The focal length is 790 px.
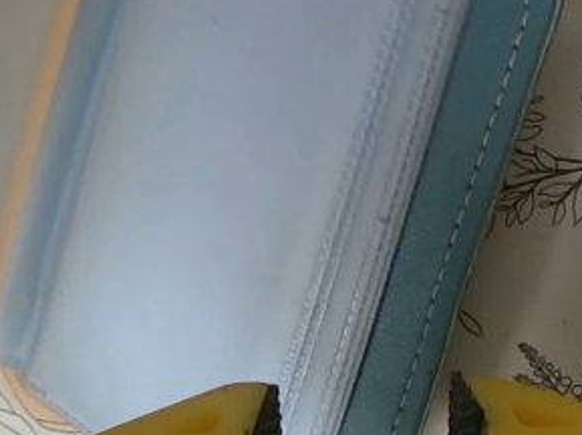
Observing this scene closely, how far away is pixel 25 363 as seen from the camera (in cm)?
15.9

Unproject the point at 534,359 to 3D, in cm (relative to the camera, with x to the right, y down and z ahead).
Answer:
(3.8, 2.2, 12.5)

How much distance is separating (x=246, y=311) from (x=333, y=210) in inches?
0.91

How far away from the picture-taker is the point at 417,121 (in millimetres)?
117

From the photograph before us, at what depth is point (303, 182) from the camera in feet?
0.413

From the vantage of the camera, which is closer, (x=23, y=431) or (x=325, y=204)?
(x=325, y=204)

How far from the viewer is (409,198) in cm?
11.9

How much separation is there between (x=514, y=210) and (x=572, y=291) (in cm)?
1.5

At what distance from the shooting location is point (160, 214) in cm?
14.0

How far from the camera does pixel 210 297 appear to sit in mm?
136

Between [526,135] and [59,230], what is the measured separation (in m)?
0.087

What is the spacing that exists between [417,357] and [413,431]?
0.040 ft

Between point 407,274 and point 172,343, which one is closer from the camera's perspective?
point 407,274

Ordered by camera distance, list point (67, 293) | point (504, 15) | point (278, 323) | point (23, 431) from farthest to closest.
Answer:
point (23, 431) > point (67, 293) > point (278, 323) > point (504, 15)

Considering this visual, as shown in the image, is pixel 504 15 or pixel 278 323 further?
pixel 278 323

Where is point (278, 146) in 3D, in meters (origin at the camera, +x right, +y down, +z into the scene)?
(-0.002, -0.012, 0.127)

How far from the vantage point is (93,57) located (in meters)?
0.145

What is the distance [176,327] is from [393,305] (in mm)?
40

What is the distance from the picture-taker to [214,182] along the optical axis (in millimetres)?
134

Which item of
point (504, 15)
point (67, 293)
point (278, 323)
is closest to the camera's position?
point (504, 15)

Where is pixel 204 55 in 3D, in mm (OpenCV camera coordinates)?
(-15, -28, 133)

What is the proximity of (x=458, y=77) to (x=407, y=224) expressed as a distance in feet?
0.077

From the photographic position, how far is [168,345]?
141 mm
